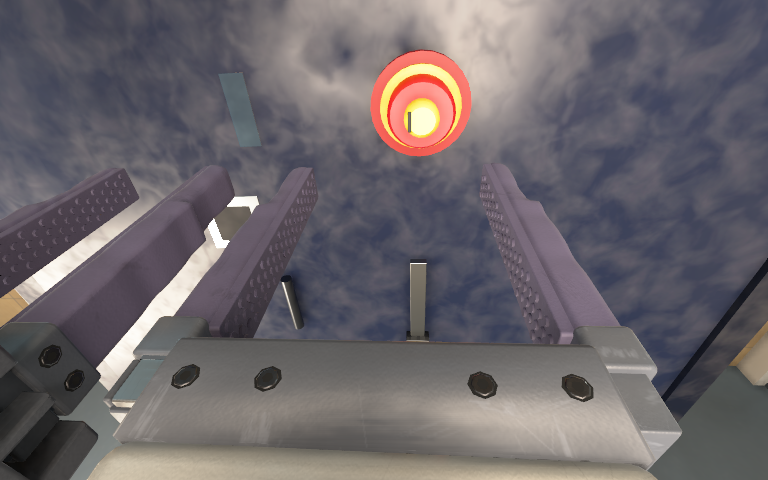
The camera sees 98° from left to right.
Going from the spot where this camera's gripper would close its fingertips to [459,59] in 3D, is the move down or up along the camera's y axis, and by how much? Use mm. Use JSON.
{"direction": "up", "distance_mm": 142}

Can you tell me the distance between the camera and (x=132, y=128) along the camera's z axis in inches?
14.80

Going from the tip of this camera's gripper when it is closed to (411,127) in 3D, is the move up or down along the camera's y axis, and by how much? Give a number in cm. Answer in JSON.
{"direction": "up", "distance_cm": 7.1}

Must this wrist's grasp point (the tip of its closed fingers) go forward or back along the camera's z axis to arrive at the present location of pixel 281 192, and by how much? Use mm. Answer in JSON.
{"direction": "back", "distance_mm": 24}

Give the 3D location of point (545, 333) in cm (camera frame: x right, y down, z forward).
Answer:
(4.1, 2.4, 8.5)

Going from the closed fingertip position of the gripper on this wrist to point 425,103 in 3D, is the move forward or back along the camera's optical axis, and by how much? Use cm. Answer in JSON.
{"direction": "forward", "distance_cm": 12.3}

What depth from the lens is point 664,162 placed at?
1.188ft

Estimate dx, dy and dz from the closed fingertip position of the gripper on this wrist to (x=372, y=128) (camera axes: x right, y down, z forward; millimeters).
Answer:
(-19, -91, 194)

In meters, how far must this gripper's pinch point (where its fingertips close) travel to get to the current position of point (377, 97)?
0.199

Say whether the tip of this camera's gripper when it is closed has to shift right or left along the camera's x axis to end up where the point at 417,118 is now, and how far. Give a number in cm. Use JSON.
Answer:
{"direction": "right", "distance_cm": 2.3}

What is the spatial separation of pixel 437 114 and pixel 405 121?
0.028m

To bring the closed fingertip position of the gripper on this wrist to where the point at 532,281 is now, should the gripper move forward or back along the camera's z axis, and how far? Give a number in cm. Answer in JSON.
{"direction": "back", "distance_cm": 7.2}

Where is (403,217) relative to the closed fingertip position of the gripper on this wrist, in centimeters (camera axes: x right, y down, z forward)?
(1.8, 0.1, 25.6)

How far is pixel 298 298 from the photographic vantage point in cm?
51.6

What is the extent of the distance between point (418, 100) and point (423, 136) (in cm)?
3.1

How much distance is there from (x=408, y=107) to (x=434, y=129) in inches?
1.18

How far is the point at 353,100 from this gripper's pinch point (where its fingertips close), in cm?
21.6

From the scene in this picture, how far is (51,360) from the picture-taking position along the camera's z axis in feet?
0.250

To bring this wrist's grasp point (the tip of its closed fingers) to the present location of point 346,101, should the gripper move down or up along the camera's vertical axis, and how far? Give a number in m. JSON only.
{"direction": "up", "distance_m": 0.114}

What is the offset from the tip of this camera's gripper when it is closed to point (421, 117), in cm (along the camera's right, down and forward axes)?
(2.6, -7.8, 12.7)
